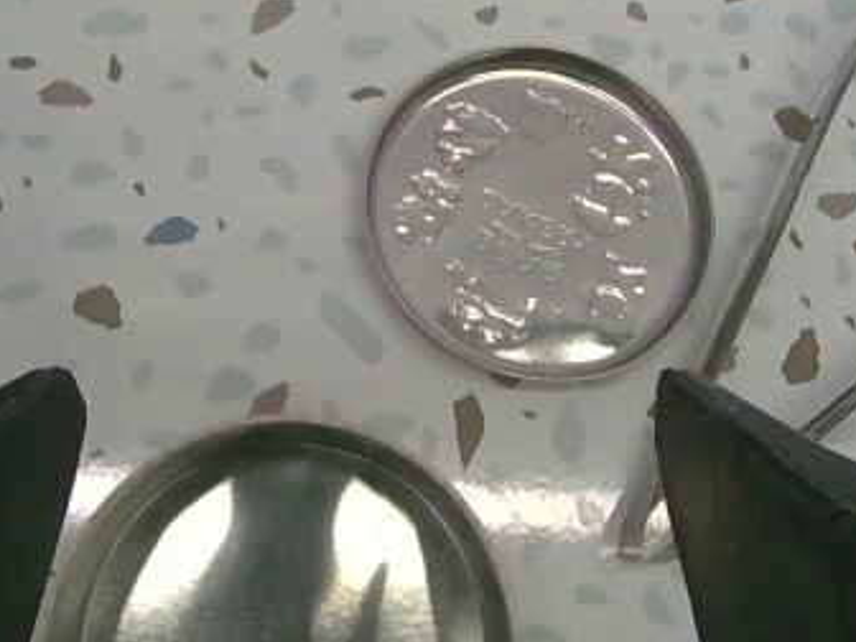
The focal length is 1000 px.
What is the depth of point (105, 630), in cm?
32.8
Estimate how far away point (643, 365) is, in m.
0.381
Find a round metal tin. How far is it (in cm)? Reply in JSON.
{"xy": [541, 210], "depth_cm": 39.7}
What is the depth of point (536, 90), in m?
0.415
